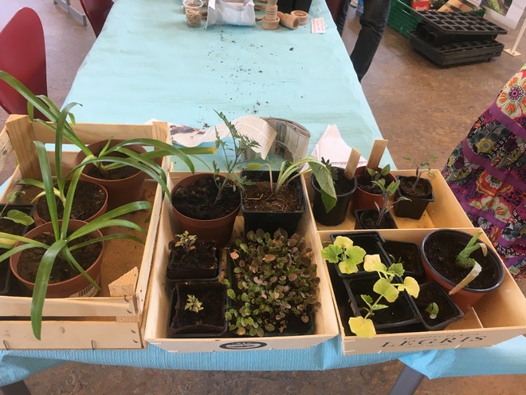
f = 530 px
Who's closer to the camera, the black plastic pot near x=390, y=314 or the folded newspaper?
Answer:
The black plastic pot.
Measured side to side, is the wooden crate near x=229, y=343 larger than 0.5 m? Answer yes or no.
Answer:
No.
the terracotta pot with soil near x=60, y=267 broader than 0.09 m
Answer yes or no.
Answer:
Yes.
Which is at less depth: the terracotta pot near x=71, y=283 or the black plastic seedling tray near x=457, y=50?
Answer:
The terracotta pot.
Tell me how far into the scene the wooden crate near x=229, y=343 sits, measured from the camera.
Answer:
0.763 m.
In the real world, how wide is the terracotta pot near x=71, y=283?
Answer:
0.124 m.
